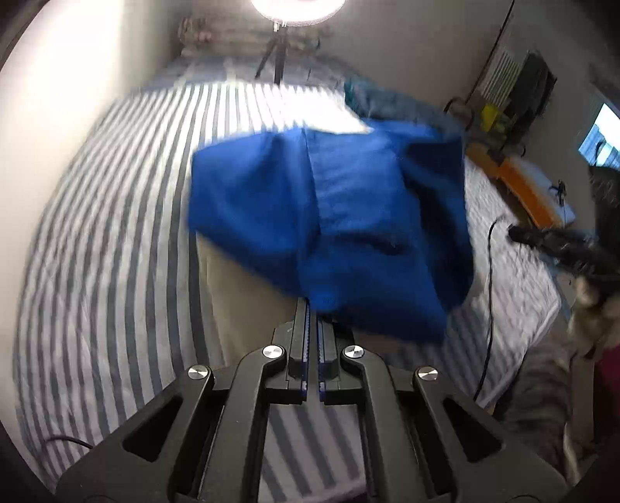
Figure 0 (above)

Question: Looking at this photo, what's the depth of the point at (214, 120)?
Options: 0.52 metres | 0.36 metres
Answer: 0.36 metres

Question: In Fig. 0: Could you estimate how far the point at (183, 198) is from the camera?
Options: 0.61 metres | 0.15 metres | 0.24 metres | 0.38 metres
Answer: 0.24 metres

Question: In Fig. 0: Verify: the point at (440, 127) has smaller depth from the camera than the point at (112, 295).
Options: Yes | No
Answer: No

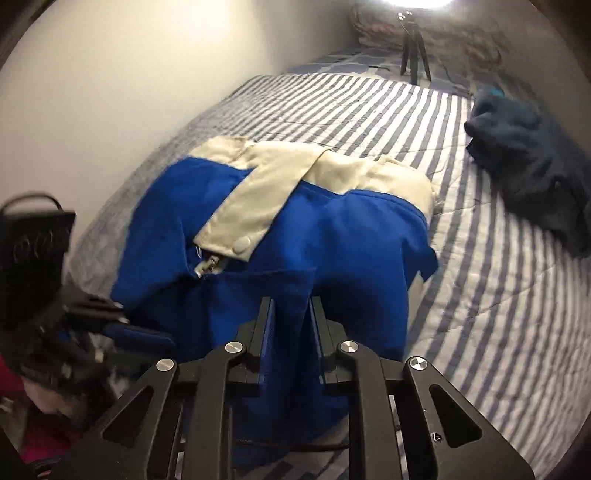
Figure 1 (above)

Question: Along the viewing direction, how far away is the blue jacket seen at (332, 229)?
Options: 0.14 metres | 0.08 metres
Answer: 0.14 metres

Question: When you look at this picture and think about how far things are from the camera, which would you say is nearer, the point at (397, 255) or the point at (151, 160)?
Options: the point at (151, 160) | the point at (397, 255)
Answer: the point at (397, 255)

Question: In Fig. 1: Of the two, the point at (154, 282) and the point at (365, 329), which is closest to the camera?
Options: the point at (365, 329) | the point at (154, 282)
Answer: the point at (365, 329)

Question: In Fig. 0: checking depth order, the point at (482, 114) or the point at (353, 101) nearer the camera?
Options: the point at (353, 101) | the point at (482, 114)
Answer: the point at (353, 101)

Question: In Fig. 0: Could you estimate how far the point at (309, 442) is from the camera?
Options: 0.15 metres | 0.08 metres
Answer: 0.15 metres

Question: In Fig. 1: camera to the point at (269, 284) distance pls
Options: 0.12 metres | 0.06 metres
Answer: 0.12 metres

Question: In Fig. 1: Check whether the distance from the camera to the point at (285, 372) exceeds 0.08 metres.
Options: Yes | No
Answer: Yes

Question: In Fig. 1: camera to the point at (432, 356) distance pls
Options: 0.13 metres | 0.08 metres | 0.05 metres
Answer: 0.13 metres

